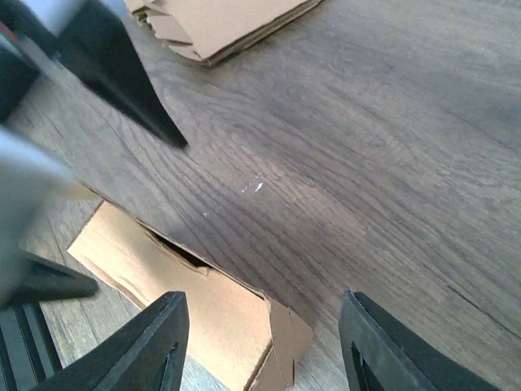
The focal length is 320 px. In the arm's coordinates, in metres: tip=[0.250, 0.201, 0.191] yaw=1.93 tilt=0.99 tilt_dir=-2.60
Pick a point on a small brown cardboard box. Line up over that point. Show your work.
Small brown cardboard box: pixel (247, 338)
Going straight down, the gripper lands at: (325, 352)
Gap right in the picture ≈ -0.034 m
Gap up in the picture ≈ 0.002 m
Picture right, in the arm's axes = (cos(yaw), sin(yaw)) = (cos(1.93), sin(1.93)) = (-0.352, 0.936)
Picture up, in the arm's axes = (-sin(yaw), cos(yaw)) = (-0.936, -0.352)
Move = gap right × picture right + gap up × picture up = -0.034 × (-0.352, 0.936) + 0.002 × (-0.936, -0.352) = (0.010, -0.033) m
Target = tip + move = (0.250, 0.201) + (0.010, -0.033) = (0.260, 0.168) m
Distance to move = √(0.010² + (-0.033)²) = 0.034 m
Lined up to begin with (within 0.02 m)? 0.034 ≥ 0.02, so no
